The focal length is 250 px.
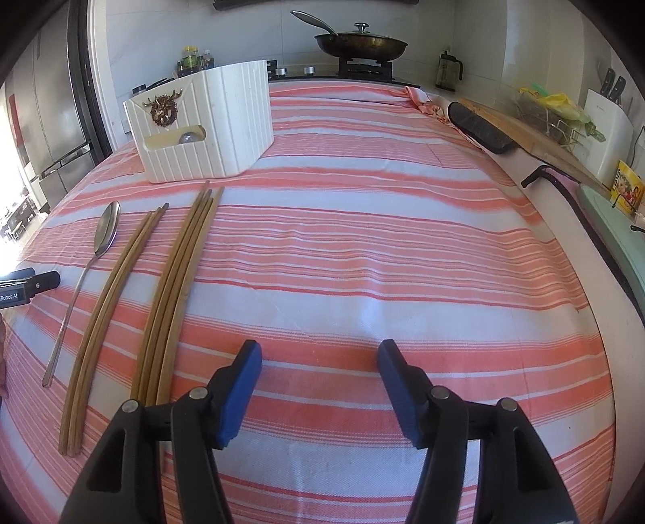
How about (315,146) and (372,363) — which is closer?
(372,363)

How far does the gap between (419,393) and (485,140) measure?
1.286 ft

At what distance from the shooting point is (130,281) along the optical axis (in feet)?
0.491

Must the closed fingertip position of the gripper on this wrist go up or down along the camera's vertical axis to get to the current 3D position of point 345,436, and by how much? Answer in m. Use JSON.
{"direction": "down", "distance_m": 0.034}

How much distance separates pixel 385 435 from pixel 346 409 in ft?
0.075

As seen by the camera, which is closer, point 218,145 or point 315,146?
point 218,145

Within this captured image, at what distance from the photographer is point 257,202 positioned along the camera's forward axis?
20.4cm

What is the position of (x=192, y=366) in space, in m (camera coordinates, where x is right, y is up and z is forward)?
(-0.067, -0.047, 0.114)

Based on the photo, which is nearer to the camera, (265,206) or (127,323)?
(127,323)

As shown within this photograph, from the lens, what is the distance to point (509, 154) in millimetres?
224

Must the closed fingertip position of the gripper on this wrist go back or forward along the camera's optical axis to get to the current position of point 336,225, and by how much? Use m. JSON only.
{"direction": "forward", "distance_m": 0.053}

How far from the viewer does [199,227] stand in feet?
0.598

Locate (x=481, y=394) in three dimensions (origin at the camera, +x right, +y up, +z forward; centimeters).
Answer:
(8.6, -6.1, 9.9)

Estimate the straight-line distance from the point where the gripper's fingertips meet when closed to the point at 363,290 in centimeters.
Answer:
4.2

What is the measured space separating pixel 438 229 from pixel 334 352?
0.427ft

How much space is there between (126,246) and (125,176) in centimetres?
22.5

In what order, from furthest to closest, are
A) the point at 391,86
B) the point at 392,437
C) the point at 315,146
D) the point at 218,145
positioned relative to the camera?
the point at 391,86 → the point at 315,146 → the point at 218,145 → the point at 392,437

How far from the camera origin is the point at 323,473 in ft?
0.271

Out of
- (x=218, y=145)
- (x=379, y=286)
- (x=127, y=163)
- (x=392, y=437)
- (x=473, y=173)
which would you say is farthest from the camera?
(x=127, y=163)

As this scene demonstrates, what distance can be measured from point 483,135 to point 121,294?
0.492 m

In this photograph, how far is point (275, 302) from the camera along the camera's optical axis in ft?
0.460

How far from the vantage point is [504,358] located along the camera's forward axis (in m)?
0.109

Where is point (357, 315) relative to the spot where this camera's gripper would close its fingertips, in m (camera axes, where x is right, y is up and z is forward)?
(0.020, 0.016, 0.005)

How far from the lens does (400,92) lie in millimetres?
450

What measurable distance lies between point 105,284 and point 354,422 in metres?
0.210

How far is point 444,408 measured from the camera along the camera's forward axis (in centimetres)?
6.3

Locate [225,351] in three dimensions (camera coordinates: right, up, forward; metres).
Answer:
(-0.049, -0.039, 0.121)
